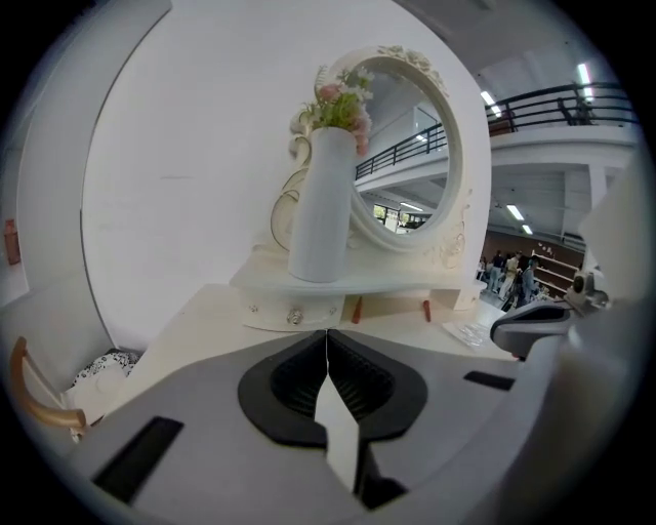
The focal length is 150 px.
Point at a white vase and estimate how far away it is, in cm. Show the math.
Pixel: (322, 215)
Edge pixels: (299, 201), (350, 208)
Apparent size = √((350 - 299)² + (208 - 201)²) = 51 px
Real size ≈ 7.8 cm
Distance = focal length · real size / apparent size = 150 · 7.8 / 51 = 22.9 cm
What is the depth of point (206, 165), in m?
0.251
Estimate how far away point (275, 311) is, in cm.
22.1
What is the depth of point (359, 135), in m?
0.208
